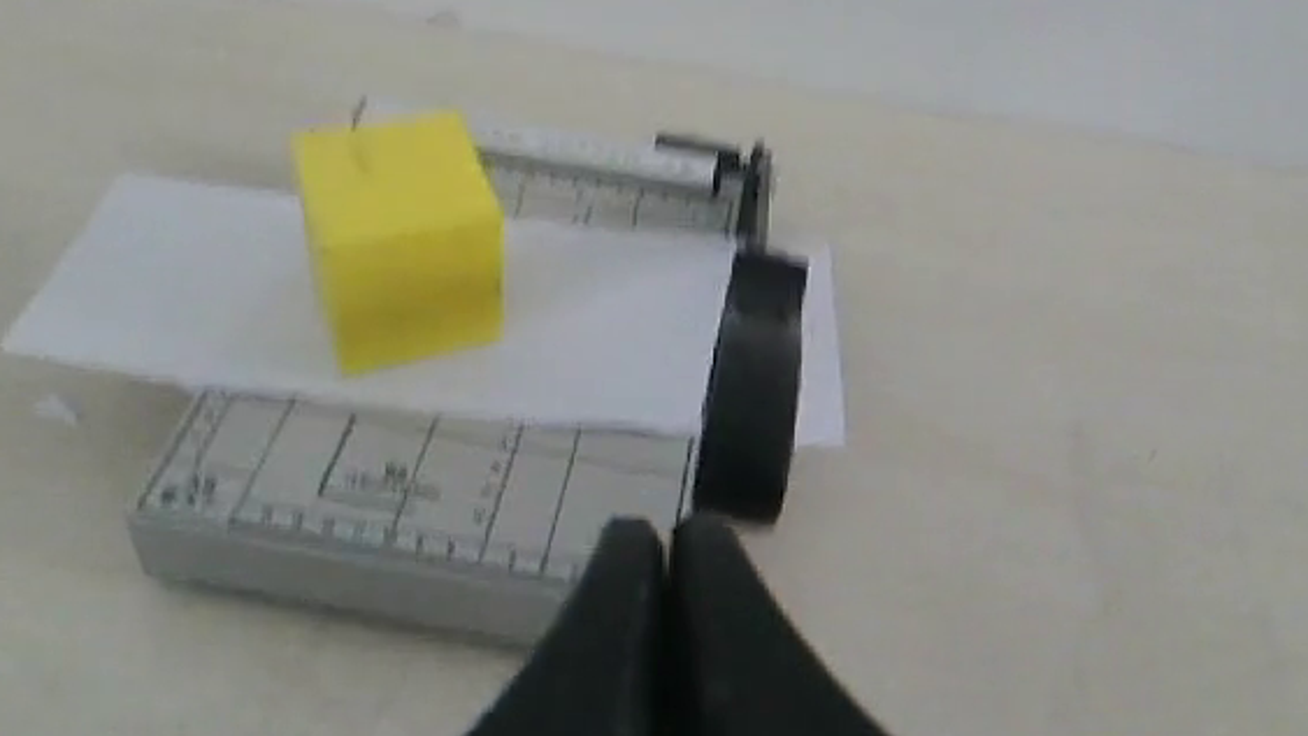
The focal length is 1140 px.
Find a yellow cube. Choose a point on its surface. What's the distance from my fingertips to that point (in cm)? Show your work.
Where the fingertips would meet: at (668, 596), depth ≈ 12.0 cm
Yellow cube: at (405, 226), depth ≈ 38.2 cm
Forward = object depth − fingertip depth = 38.2 − 12.0 = 26.2 cm
Right of the fingertips ≈ -8.9 cm
Down from the fingertips ≈ -5.4 cm
Distance = √(forward² + right² + down²) = √(26.2² + (-8.9)² + (-5.4)²) = 28.2 cm
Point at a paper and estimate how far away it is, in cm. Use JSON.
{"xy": [182, 289], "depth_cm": 43.6}
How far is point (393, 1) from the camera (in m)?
0.659
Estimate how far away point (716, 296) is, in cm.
45.7
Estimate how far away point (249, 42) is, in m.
0.636
